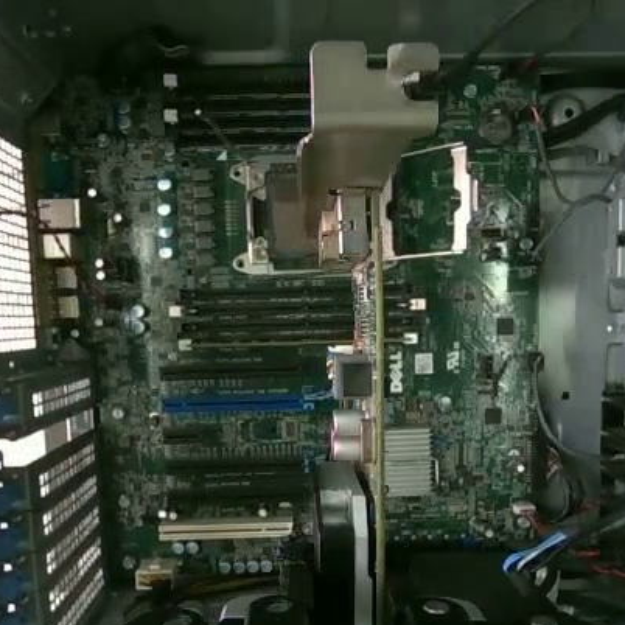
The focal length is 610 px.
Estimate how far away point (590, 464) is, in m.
0.41
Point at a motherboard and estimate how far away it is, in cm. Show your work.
Location: (226, 341)
Edges: (60, 336), (535, 307)
Size in the image = √((535 − 60)² + (336 − 307)²) = 476 px
Real size ≈ 30.0 cm
Distance = focal length × real size ÷ size in the image = 610 × 30.0 ÷ 476 = 38.4 cm
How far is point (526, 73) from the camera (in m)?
0.38
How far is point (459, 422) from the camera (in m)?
0.40
